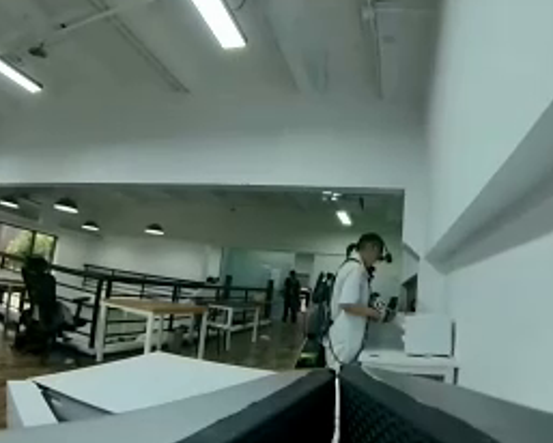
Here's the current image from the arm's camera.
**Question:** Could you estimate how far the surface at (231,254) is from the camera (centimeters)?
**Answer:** Around 510.6 cm.

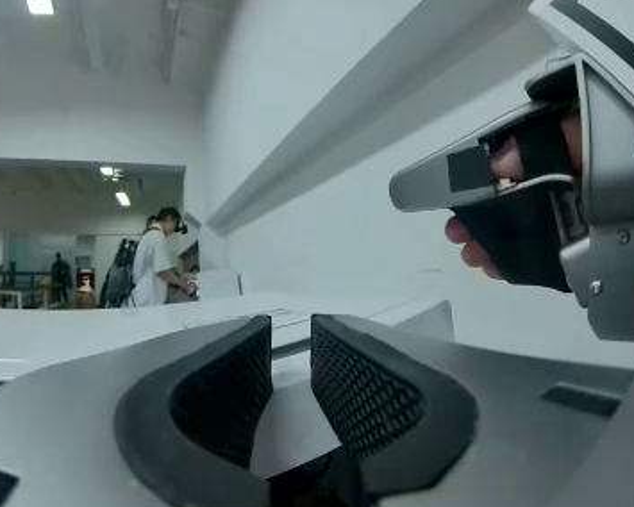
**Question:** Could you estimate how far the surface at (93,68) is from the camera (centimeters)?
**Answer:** Around 178.5 cm.

